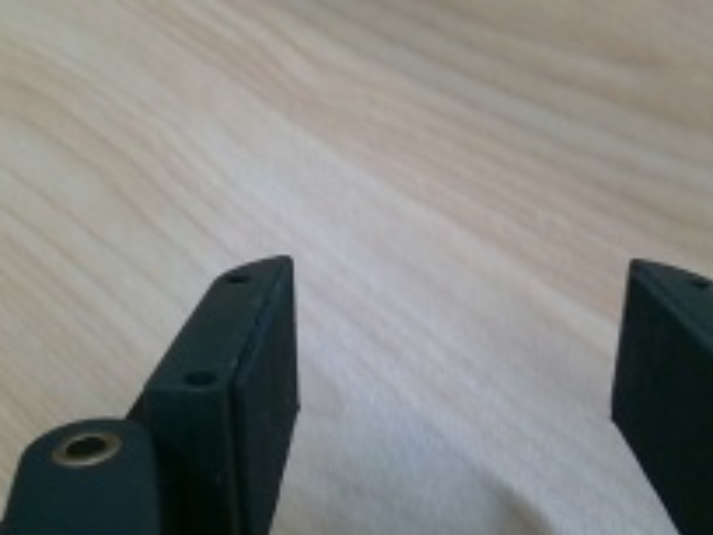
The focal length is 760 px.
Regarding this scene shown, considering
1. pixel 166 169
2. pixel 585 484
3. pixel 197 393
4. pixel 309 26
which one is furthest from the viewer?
pixel 309 26

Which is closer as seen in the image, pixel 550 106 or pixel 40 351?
pixel 40 351

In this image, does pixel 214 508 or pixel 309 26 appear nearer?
pixel 214 508

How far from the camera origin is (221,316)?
85mm

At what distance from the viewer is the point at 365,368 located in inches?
5.23

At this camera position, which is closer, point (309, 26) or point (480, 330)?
point (480, 330)

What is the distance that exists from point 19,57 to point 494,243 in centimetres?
11.4

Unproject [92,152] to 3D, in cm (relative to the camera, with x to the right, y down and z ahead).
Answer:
(-5.4, -2.4, 16.0)

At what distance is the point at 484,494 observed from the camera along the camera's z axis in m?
0.120

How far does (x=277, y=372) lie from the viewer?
8.9cm

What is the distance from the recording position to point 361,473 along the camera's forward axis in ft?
0.398

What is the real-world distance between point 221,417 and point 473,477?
6.4cm

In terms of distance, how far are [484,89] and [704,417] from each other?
0.118m

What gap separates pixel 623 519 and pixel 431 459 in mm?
32

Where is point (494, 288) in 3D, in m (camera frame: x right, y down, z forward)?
(0.027, 0.004, 0.145)

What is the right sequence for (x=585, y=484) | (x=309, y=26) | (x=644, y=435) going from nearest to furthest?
(x=644, y=435) → (x=585, y=484) → (x=309, y=26)

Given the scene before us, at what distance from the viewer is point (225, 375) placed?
0.072 metres

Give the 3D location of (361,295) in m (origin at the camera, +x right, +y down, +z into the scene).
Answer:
(0.001, 0.005, 0.142)

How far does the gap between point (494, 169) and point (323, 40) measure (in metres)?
0.056

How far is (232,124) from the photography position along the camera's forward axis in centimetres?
16.8

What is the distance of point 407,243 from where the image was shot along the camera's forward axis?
150 millimetres

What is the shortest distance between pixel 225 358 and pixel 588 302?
90 millimetres

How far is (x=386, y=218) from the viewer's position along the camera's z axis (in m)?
0.154
